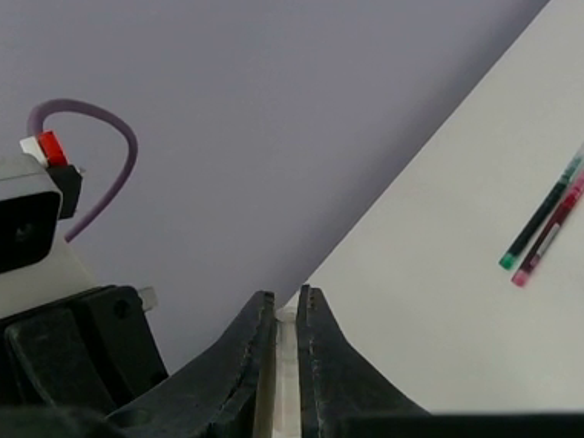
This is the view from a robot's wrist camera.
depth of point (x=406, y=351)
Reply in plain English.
Point (x=406, y=351) sits about 20.4 inches away.

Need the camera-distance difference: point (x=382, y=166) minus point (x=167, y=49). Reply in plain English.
About 4.2 inches further away.

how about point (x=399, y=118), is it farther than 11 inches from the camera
yes

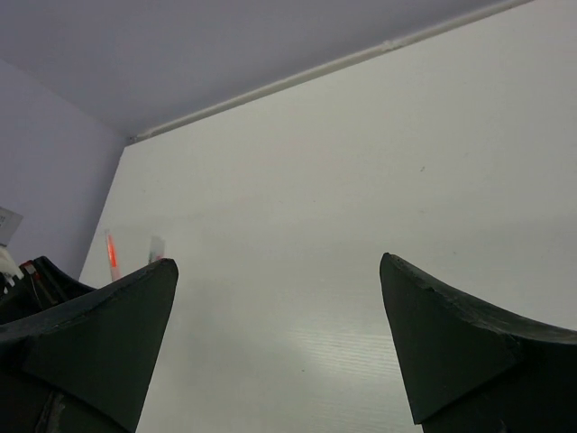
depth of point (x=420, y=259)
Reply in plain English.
Point (x=420, y=259) sits about 13.6 inches away.

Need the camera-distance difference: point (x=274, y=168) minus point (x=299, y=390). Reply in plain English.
About 6.0 inches further away.

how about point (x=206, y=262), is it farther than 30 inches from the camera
no

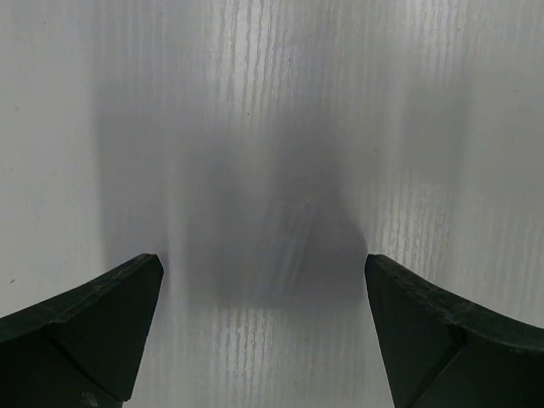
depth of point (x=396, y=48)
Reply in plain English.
Point (x=396, y=48) sits about 5.5 inches away.

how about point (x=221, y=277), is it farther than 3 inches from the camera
yes

